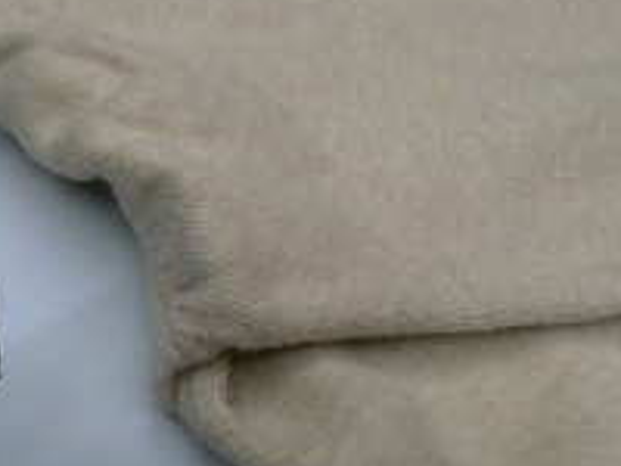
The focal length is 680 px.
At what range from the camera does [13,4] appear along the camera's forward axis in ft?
0.633

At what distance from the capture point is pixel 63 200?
172 millimetres

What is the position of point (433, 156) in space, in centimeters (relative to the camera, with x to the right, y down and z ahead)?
(3.5, -2.1, 19.6)

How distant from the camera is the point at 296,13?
0.237 metres

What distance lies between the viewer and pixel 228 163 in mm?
155

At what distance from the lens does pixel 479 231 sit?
0.580ft

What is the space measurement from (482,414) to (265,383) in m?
0.048

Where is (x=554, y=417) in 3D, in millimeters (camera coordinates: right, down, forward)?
(53, 40, 144)

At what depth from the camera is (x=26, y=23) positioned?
0.179 meters

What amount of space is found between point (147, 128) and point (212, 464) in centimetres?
7.6

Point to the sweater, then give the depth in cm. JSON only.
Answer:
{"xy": [507, 215], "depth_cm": 18.3}

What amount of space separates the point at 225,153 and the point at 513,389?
85 millimetres

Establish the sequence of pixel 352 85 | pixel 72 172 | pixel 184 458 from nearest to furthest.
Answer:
pixel 184 458 < pixel 72 172 < pixel 352 85

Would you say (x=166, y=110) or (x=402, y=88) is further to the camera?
(x=402, y=88)

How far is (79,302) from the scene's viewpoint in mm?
152

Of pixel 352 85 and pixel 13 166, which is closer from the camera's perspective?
pixel 13 166

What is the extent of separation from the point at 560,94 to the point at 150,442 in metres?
0.169

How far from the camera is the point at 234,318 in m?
0.130
